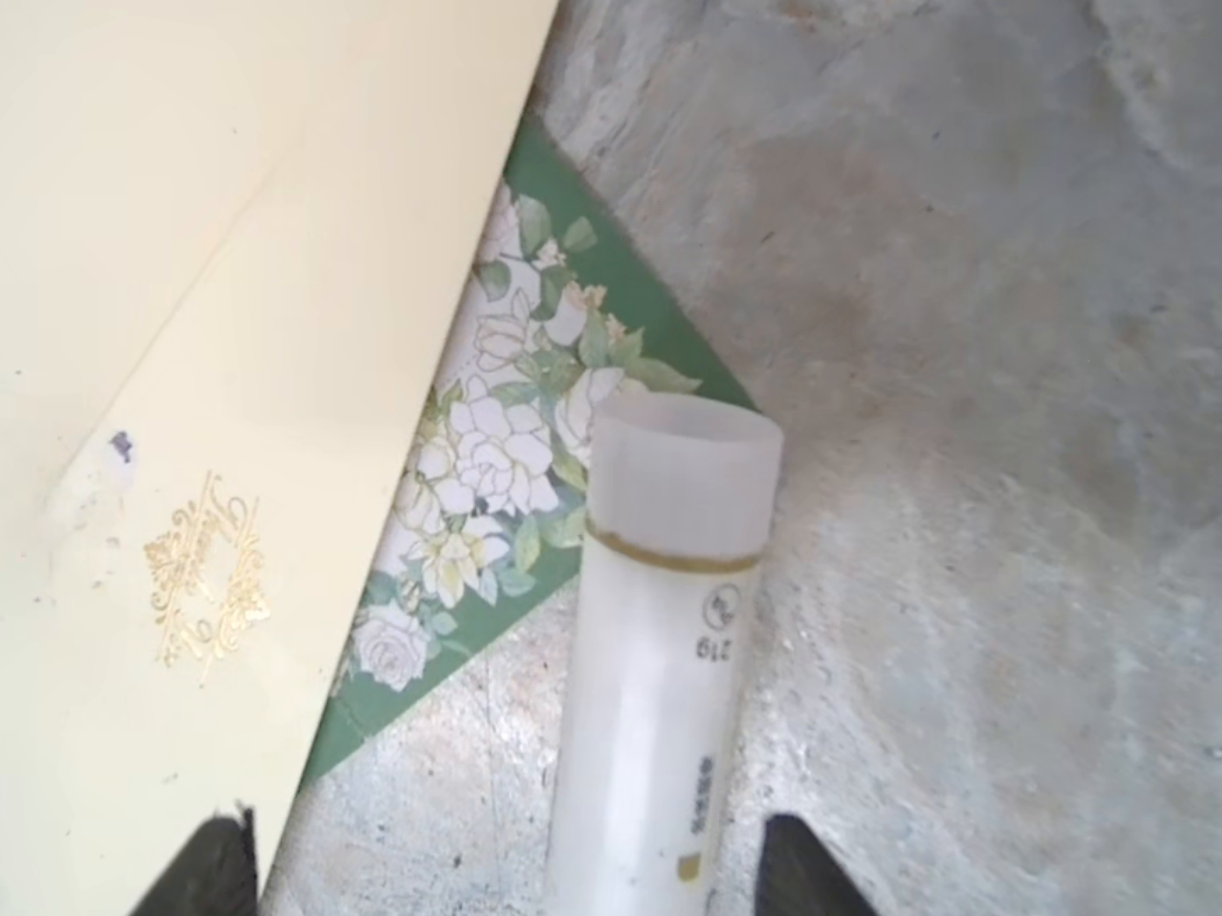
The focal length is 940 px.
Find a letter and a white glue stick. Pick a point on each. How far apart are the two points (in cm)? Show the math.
Letter: at (496, 481), depth ≈ 15.3 cm
White glue stick: at (652, 742), depth ≈ 13.2 cm
Gap across the image ≈ 3.8 cm
Depth gap = 15.3 − 13.2 = 2.1 cm
Straight-line distance = √(gap across the image² + depth gap²) = √(3.8² + 2.1²) = 4.3 cm
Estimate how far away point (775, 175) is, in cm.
13.4
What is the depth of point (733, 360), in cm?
14.0
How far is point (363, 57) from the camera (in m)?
0.15
